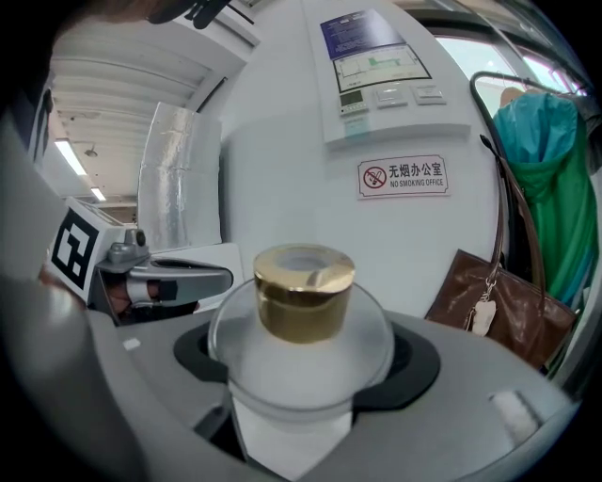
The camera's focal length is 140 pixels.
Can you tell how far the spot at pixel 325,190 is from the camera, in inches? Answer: about 17 in
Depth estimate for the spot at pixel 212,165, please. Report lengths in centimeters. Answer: about 58 cm
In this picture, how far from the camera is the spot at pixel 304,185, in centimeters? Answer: about 47 cm
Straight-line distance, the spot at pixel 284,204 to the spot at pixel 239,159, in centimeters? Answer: about 39 cm
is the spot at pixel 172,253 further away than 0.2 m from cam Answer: yes
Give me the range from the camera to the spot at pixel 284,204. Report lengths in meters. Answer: about 0.51 m
